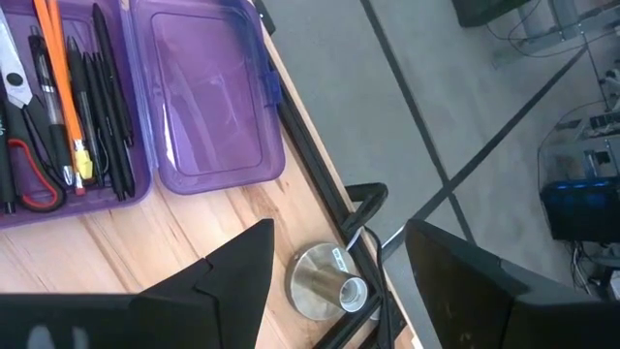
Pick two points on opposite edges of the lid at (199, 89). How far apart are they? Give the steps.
Actual size ~ 15.2 cm
Edges: (138, 101), (276, 75)
Size in pixels = sqrt((276 - 138)**2 + (101 - 75)**2) = 140 px
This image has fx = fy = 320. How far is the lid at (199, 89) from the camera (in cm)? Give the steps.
Depth = focal length * actual size / size in pixels = 320 * 15.2 / 140 = 34.7 cm
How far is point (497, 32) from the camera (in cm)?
253.2
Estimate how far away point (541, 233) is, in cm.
255.7
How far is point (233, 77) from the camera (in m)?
0.380
